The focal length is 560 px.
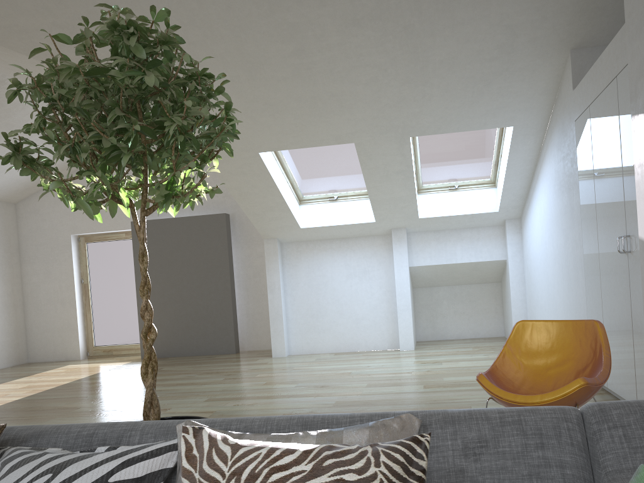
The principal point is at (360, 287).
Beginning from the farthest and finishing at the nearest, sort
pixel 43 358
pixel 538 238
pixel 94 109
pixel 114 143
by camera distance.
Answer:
pixel 43 358 > pixel 538 238 > pixel 94 109 > pixel 114 143

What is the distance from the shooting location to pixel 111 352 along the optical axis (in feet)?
31.8

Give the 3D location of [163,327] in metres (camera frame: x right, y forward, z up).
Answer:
(-3.19, 9.04, -0.64)

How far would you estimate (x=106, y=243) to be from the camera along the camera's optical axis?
9.69 m

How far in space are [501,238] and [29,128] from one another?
6593 mm

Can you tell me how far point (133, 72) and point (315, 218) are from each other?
240 inches

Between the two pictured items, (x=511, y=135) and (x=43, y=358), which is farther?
(x=43, y=358)

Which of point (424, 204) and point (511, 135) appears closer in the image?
point (511, 135)

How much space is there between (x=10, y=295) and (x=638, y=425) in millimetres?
10402

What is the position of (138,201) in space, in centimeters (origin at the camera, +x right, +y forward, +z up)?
(-84, 212, 33)

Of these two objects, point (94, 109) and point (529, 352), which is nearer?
point (94, 109)

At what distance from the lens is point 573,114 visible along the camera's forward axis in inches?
187

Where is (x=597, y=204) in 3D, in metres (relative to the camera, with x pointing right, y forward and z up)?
(1.80, 4.24, 0.63)

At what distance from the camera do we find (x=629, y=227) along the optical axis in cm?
358

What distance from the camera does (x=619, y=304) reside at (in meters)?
3.90

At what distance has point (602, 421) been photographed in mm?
1360

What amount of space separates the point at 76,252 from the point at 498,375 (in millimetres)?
8664

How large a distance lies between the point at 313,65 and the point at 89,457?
417 centimetres

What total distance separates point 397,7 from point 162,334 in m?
6.58

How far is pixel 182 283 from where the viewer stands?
897 centimetres

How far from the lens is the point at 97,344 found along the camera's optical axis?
976 centimetres

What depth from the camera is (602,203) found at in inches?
162

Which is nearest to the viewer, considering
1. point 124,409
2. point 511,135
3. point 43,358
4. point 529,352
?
point 529,352
